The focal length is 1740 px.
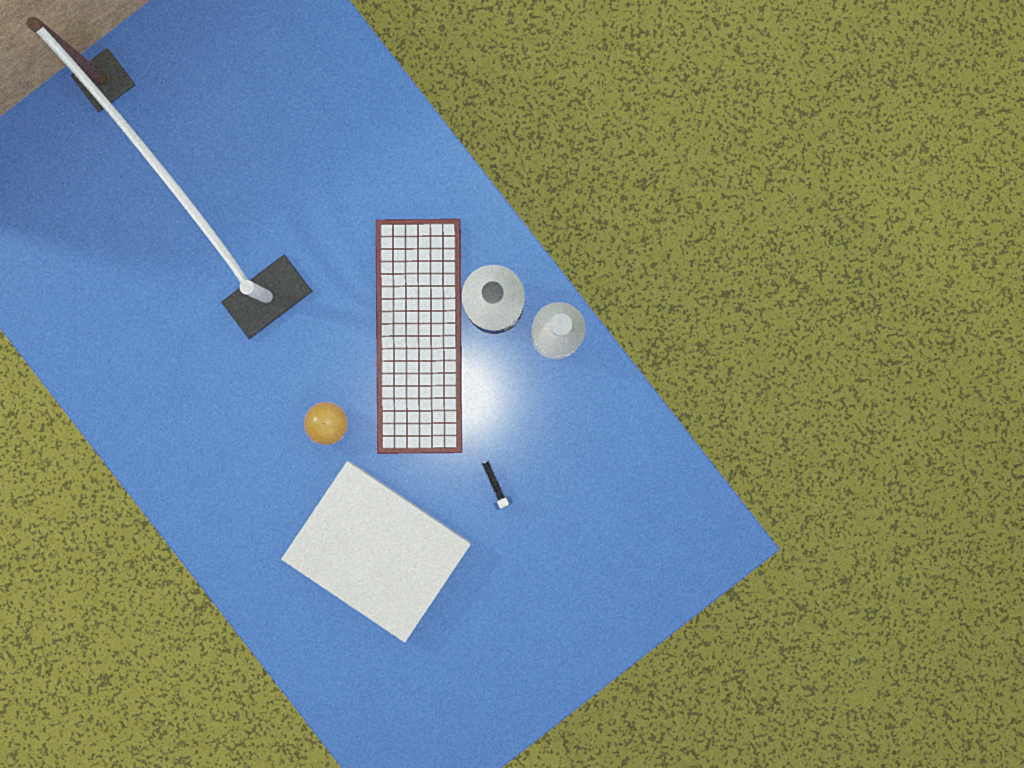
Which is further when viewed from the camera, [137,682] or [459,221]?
[137,682]

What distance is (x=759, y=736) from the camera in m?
3.29

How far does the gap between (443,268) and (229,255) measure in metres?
0.34

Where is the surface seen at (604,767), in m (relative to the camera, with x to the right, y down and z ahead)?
(0.175, 0.726, 3.287)

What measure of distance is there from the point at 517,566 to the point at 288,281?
0.56m

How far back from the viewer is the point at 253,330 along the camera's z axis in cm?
264.5

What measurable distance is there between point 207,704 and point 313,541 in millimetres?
819

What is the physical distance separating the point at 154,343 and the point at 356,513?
408 mm

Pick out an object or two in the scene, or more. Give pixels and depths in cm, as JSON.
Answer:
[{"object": "bottle", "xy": [493, 299], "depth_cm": 234.9}, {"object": "box", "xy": [376, 551], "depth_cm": 261.4}]

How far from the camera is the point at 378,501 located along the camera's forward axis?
2.62 meters

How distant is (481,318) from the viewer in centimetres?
241.2

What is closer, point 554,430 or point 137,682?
point 554,430

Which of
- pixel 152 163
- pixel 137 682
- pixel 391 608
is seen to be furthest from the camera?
pixel 137 682

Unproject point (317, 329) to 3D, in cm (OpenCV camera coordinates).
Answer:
(-29.8, -8.3, 266.0)

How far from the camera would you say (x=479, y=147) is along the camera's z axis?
3309mm

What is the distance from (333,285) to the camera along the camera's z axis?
2.66 m

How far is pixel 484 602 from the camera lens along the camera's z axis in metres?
2.65

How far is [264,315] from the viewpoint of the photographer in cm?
264.5
